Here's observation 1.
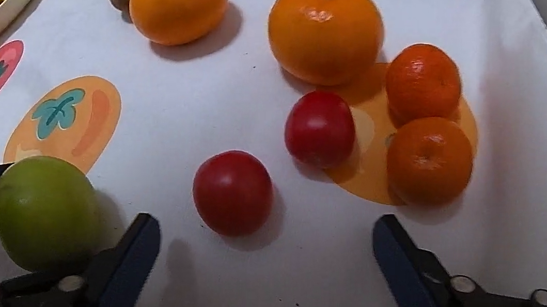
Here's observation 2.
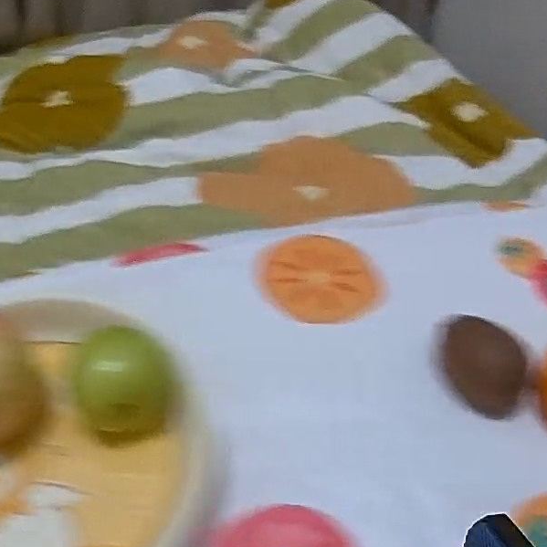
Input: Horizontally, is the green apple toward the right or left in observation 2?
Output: Left
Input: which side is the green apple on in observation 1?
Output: Left
